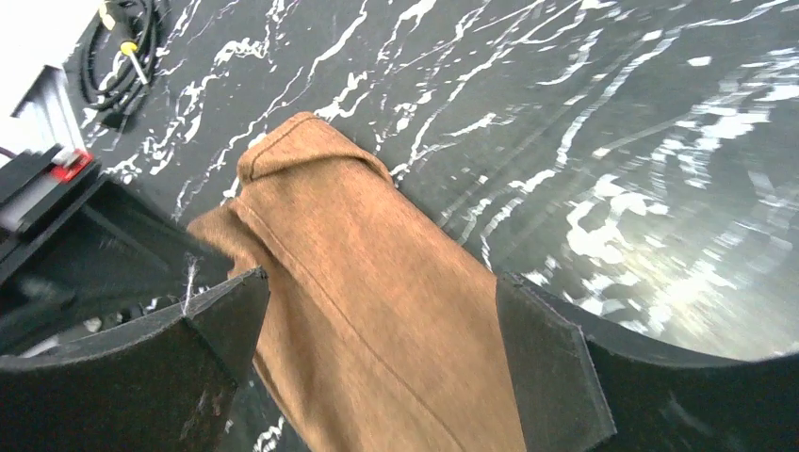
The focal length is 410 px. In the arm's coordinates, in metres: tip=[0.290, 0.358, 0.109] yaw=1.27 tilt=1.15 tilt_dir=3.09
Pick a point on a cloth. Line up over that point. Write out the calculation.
Cloth: at (381, 363)
Spot straight below the gripper: (459, 290)
Error right in the picture ≈ -0.049 m
Error up in the picture ≈ -0.040 m
Picture right, in the arm's axes = (cos(yaw), sin(yaw)) = (cos(1.27), sin(1.27)) = (0.296, 0.955)
Picture up, in the arm's axes = (-sin(yaw), cos(yaw)) = (-0.955, 0.296)
Move = error right · picture right + error up · picture up = -0.049 · (0.296, 0.955) + (-0.040) · (-0.955, 0.296) = (0.024, -0.059) m
Target = tip + move = (0.290, 0.358) + (0.024, -0.059) = (0.314, 0.299) m
Length of the move = √(0.024² + (-0.059)²) = 0.064 m
Lined up already (within 0.02 m)? 0.064 ≥ 0.02, so no
